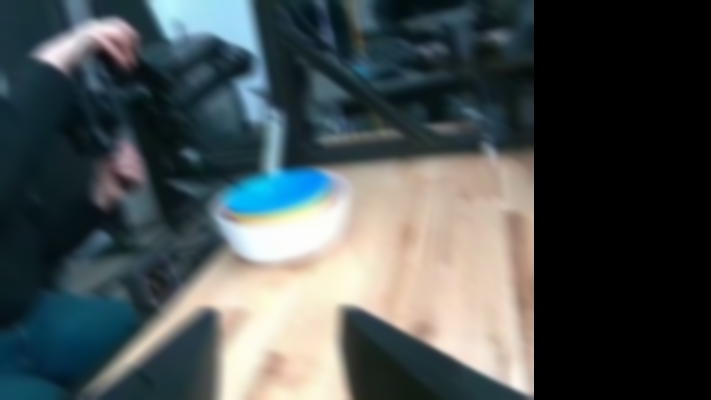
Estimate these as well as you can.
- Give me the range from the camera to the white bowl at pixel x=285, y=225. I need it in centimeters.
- about 46.9 centimeters
